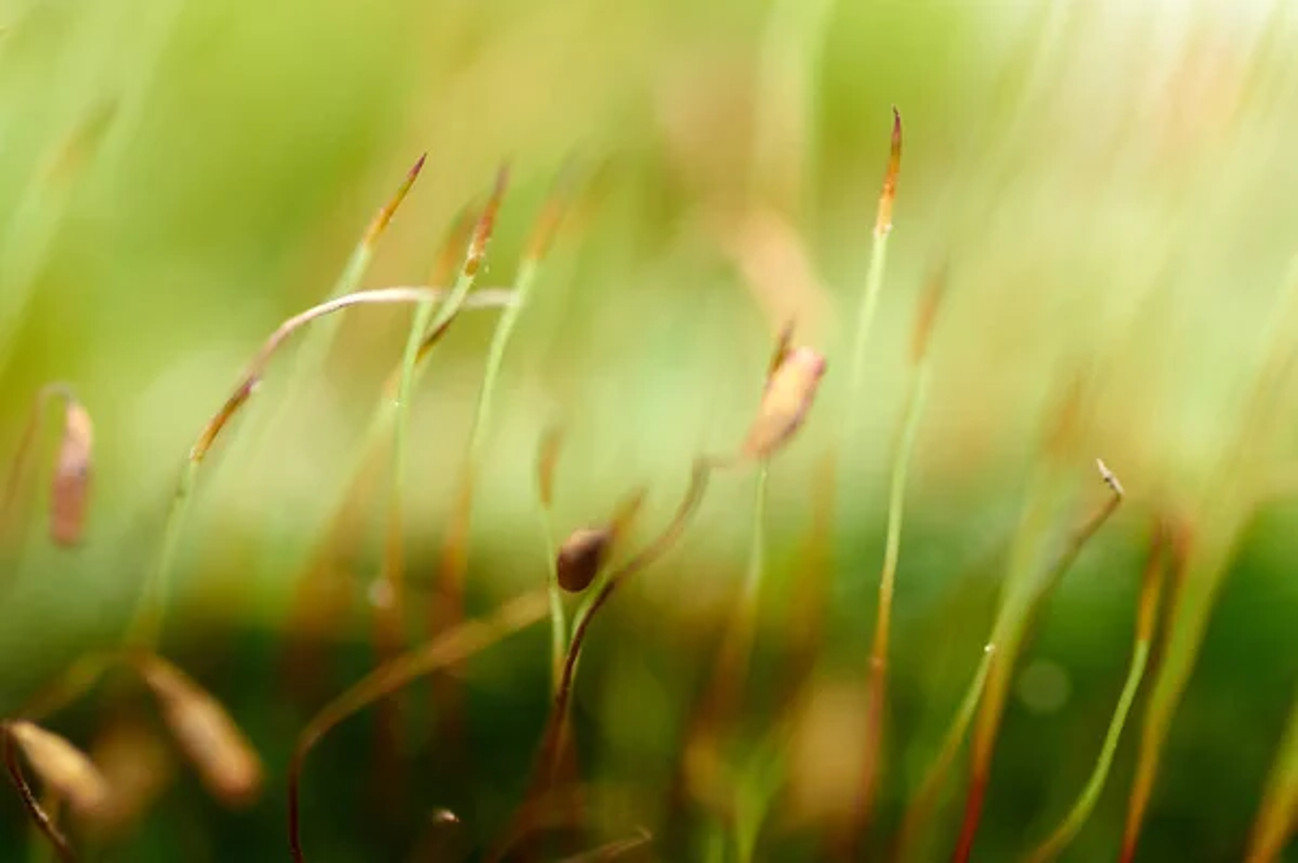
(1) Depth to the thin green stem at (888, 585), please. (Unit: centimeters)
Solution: 3.7 centimeters.
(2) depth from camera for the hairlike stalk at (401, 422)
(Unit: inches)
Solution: 1.5 inches.
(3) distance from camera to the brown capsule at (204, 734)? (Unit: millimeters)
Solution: 38 millimeters.
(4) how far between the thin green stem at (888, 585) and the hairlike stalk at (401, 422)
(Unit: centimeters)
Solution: 0.8 centimeters.
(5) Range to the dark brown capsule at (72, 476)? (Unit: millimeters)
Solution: 37 millimeters.
